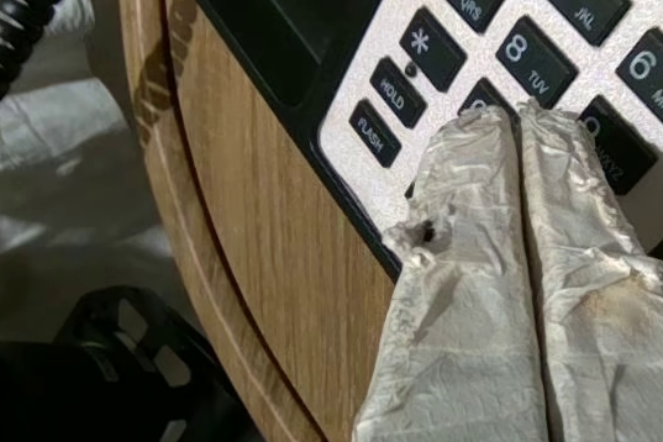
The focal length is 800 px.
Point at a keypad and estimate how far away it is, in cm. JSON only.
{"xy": [531, 58], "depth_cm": 13.9}
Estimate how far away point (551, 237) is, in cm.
9.9
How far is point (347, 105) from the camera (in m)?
0.179
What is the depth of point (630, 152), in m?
0.130
